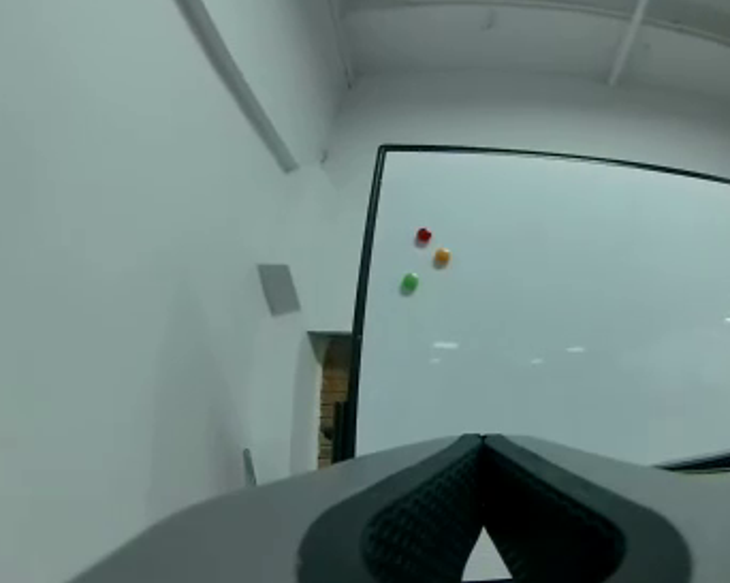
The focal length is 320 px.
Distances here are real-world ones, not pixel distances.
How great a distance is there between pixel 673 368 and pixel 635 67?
2.123 metres

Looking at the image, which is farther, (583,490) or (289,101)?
(289,101)

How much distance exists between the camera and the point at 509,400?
49.0 cm

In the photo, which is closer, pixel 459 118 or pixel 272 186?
pixel 272 186

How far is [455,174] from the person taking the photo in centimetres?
66.3

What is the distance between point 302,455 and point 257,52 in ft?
5.193

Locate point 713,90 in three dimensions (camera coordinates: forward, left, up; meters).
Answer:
(1.115, -2.266, 1.464)

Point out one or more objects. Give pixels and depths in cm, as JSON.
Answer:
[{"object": "whiteboard", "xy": [585, 310], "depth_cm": 50.0}]

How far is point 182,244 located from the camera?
38.49 inches

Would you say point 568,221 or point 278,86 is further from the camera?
point 278,86

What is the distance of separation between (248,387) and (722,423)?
4.677 ft

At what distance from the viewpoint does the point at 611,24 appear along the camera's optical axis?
1.118 meters

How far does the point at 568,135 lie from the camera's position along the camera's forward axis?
4.504 feet

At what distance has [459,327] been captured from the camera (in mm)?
552

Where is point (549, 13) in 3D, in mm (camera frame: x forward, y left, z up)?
(1226, -882, 1567)

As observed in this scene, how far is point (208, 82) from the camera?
987 millimetres

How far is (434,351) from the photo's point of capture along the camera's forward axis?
0.552 metres

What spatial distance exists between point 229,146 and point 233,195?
6.87 inches
